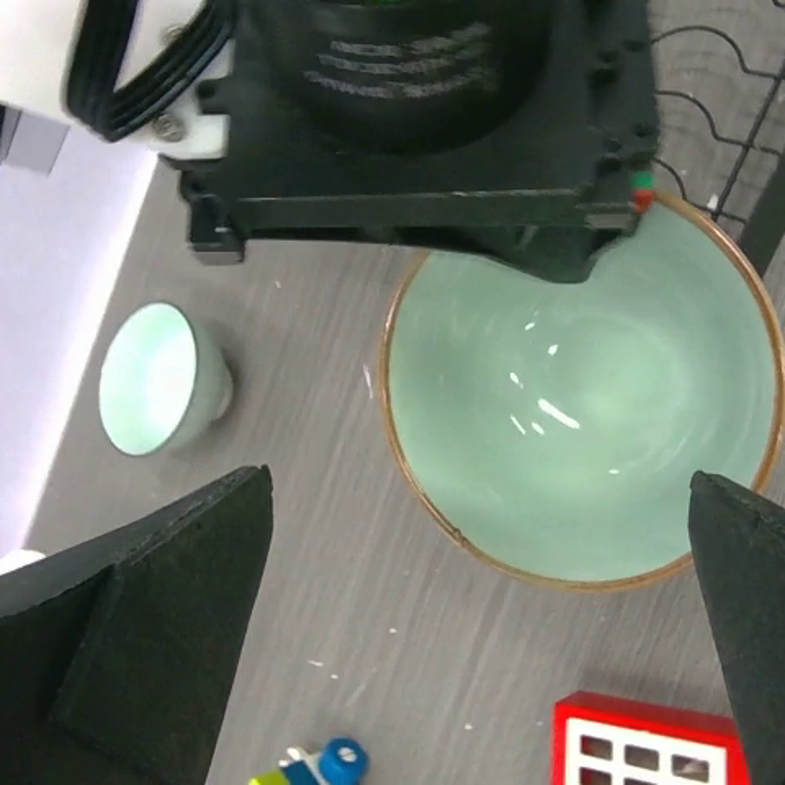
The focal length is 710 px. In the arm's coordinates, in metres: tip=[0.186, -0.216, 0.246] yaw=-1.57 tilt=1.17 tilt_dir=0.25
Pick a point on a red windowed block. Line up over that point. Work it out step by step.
Red windowed block: pixel (648, 744)
Spot straight below the gripper: (615, 507)
Offset right in the image ≈ -0.033 m (measured parallel to the ground, though from here the point appears right of the landing spot)
Offset up in the image ≈ -0.097 m
Image right, in the arm's axes = (cos(yaw), sin(yaw)) = (cos(-1.57), sin(-1.57)) = (0.001, -1.000)
Image up, in the arm's axes = (-sin(yaw), cos(yaw)) = (1.000, 0.001)
Move = offset right × image right + offset up × image up = -0.033 × (0.001, -1.000) + (-0.097) × (1.000, 0.001) = (-0.097, 0.033) m
New position = tip + move = (0.186, -0.216) + (-0.097, 0.033) = (0.089, -0.183) m
Distance to move = √((-0.097)² + 0.033²) = 0.102 m
Lined up before the move (within 0.02 m)? 0.102 ≥ 0.02, so no
